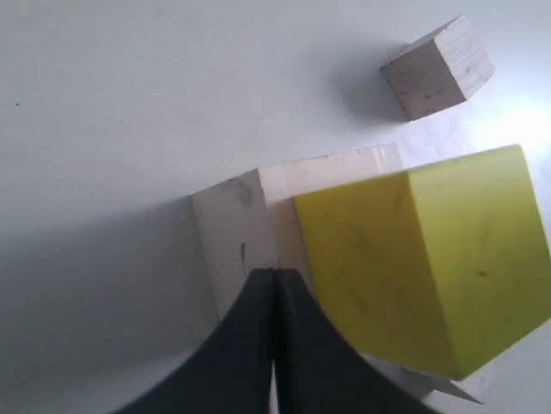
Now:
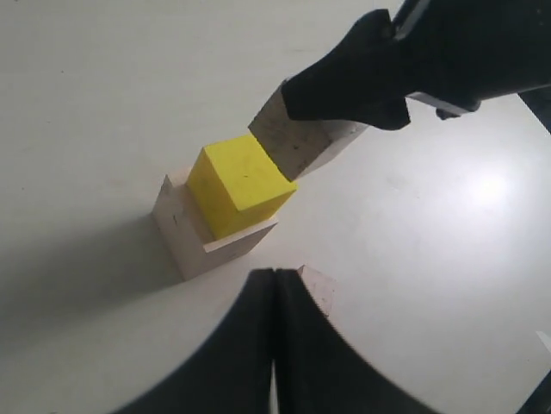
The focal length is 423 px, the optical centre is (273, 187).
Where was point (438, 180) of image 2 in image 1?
out of view
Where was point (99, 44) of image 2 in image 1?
out of view
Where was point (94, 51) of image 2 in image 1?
out of view
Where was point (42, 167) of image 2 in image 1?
[54, 64]
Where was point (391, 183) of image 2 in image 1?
[543, 175]
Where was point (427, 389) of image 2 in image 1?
out of view
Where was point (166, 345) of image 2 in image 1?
out of view
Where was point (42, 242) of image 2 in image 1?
[46, 227]
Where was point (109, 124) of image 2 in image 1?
out of view
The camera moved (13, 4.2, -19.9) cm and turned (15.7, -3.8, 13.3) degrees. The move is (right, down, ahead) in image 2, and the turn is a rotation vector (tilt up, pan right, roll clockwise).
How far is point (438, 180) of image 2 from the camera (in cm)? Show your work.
In image 1: out of view, so can't triangulate
Estimated depth ≈ 63.9 cm
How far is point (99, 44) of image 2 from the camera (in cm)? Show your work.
In image 1: out of view, so can't triangulate
Estimated depth ≈ 51.9 cm
